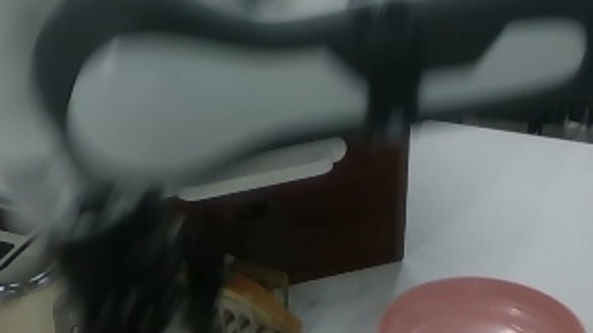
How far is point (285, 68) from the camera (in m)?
0.503
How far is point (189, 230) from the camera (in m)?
0.758
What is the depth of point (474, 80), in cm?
50.6
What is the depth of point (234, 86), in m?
0.504
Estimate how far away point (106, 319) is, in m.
0.701
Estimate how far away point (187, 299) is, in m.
0.752
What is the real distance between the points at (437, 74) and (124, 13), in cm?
12.9
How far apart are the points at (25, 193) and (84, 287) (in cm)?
7.0
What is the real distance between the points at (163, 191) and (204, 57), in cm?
7.3
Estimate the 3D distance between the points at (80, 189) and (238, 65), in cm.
16.4
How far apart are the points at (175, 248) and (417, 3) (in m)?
0.252
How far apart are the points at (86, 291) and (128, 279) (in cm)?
2.6
